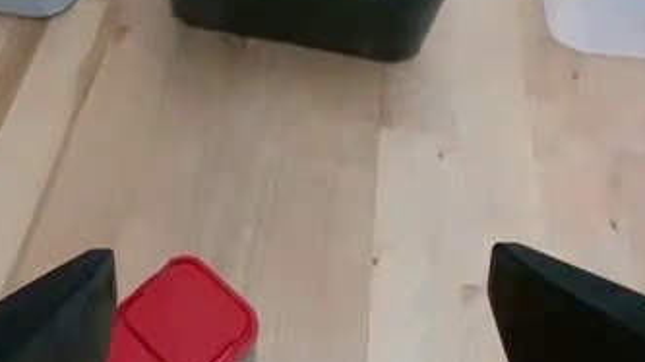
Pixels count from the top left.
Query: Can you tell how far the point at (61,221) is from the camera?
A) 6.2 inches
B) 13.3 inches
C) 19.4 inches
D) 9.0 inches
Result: B)
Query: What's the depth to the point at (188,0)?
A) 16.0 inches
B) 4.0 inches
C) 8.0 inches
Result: A)
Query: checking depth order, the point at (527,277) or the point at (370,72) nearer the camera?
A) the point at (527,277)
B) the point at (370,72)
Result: A)
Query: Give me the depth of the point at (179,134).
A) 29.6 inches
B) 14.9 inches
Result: B)
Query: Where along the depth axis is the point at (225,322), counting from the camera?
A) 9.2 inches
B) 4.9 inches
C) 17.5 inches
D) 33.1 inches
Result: A)
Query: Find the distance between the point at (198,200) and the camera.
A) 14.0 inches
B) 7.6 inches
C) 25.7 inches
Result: A)
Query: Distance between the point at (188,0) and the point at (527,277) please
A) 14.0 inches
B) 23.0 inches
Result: A)
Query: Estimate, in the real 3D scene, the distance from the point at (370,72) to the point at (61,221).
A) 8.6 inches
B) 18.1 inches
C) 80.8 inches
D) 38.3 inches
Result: A)
